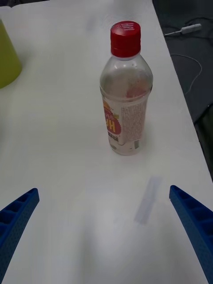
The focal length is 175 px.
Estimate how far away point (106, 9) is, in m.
0.641
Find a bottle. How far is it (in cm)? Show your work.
Position in the image: (125, 92)
Opposite edges: (100, 82), (150, 92)
Size in pixels = √((150 − 100)² + (92 − 82)²) = 51 px
Physical size ≈ 6.4 cm
Depth = focal length × physical size ÷ size in pixels = 175 × 6.4 ÷ 51 = 22.0 cm
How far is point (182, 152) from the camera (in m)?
0.320
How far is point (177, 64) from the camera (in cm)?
169.1
